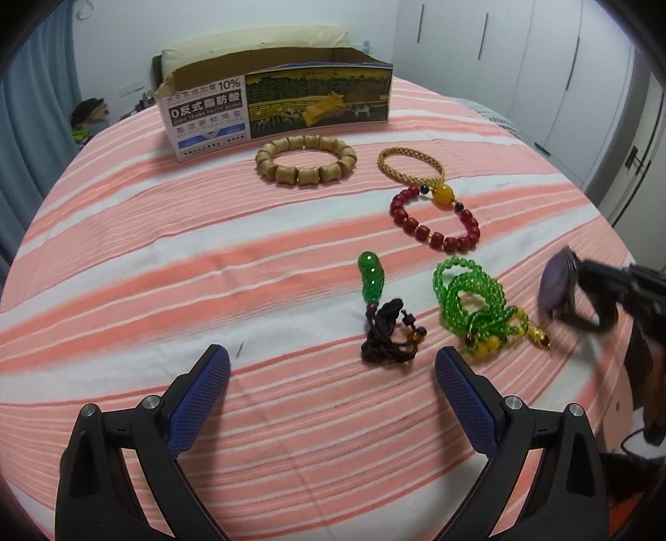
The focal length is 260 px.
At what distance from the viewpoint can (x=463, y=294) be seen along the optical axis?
141 millimetres

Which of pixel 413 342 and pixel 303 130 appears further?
pixel 303 130

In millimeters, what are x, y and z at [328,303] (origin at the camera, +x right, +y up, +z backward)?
(-1, -15, -134)

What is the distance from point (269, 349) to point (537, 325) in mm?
165

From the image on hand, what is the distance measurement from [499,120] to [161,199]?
43.49 inches

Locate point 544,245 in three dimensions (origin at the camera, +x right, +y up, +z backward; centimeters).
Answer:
(19.7, 2.7, -17.5)

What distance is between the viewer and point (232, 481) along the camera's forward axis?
77 mm

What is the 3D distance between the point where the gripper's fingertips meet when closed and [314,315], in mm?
17

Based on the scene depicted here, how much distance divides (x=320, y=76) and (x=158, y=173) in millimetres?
202

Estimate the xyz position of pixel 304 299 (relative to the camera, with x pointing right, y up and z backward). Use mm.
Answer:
(-14, -13, -135)

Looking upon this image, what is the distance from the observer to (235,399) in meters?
0.101

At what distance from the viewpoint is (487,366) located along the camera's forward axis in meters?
0.113

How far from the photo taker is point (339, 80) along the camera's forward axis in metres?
0.229

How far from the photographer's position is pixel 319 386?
10.7cm

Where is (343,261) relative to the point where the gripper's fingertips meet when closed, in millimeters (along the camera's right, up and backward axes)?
(7, 43, -21)

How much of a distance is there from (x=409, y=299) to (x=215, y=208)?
151mm

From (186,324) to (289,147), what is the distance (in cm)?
19.1

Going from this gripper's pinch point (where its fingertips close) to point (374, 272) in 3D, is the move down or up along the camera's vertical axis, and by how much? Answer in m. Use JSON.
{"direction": "up", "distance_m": 0.036}

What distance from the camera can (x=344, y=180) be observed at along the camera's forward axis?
20.2 centimetres

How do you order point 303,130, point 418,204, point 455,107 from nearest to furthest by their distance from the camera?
point 418,204, point 303,130, point 455,107

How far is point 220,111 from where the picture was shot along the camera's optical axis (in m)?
0.205

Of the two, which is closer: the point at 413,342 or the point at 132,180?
the point at 413,342

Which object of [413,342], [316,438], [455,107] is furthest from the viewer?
[455,107]

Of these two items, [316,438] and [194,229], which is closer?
[316,438]

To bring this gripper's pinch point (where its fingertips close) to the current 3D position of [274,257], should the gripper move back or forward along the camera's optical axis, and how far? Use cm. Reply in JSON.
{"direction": "forward", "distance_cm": 2.0}

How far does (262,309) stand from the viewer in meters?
0.129

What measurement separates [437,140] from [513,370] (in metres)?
0.282
